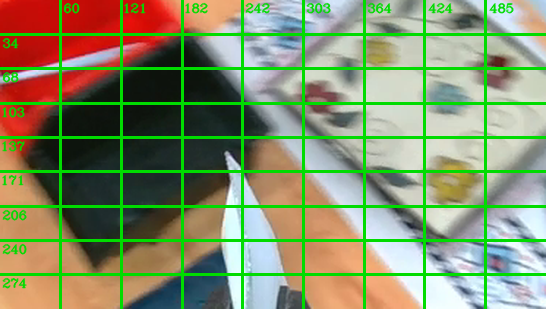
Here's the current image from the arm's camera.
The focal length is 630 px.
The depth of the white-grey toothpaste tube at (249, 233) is 10.8 cm.
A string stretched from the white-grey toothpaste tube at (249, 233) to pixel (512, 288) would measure 48.3 cm.
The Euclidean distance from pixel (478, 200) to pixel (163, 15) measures 31.7 cm.
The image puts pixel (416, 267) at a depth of 53.7 cm.
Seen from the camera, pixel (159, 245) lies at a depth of 53.2 cm.
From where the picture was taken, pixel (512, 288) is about 53.2 cm away.
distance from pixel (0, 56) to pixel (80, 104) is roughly 13.1 cm
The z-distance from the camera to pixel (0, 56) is 58.2 cm.
